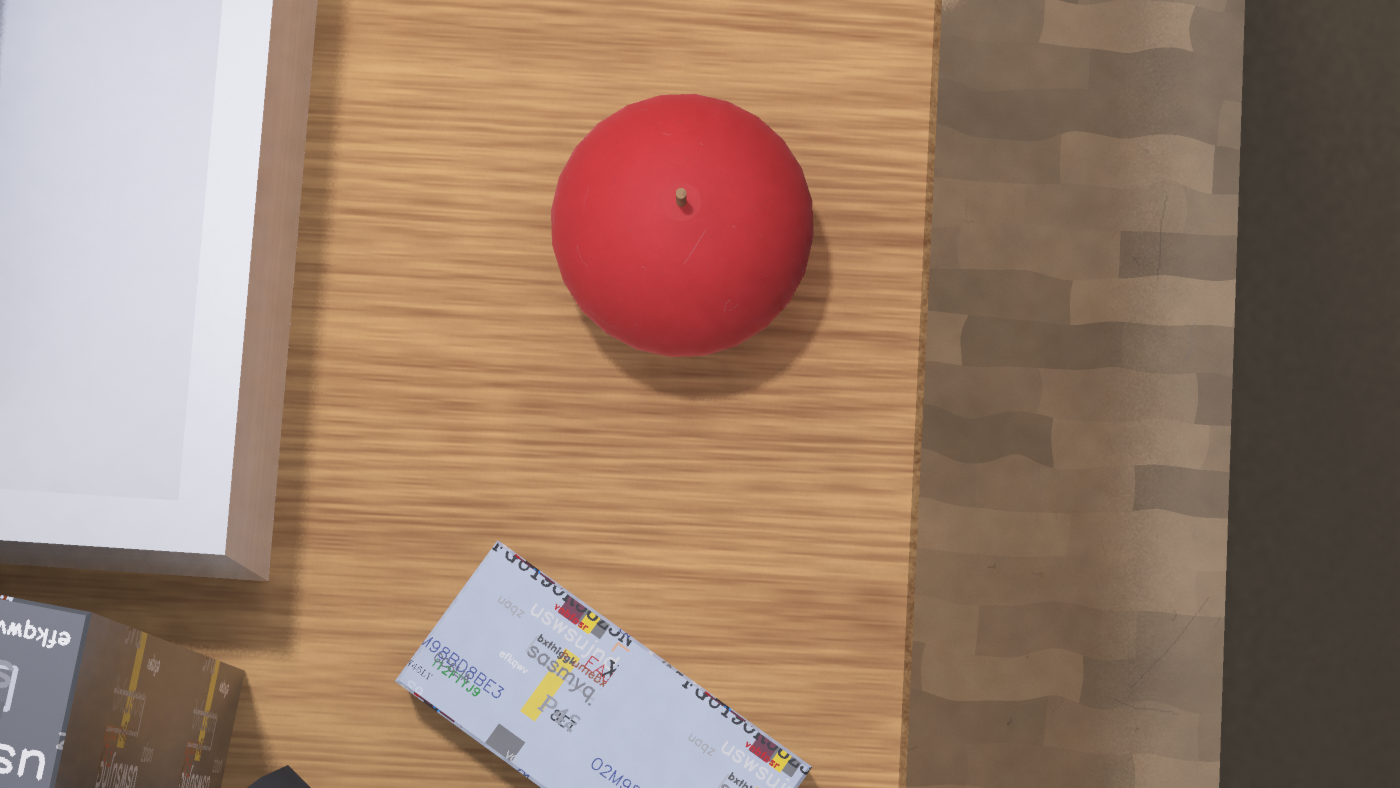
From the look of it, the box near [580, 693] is 78.4 cm from the camera.
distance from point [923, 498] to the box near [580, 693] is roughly 90.4 cm
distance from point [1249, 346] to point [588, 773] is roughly 91.3 cm
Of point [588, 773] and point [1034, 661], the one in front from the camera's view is point [588, 773].
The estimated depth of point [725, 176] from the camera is 77.6 cm.
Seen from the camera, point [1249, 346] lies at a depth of 163.5 cm.
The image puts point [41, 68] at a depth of 83.6 cm.
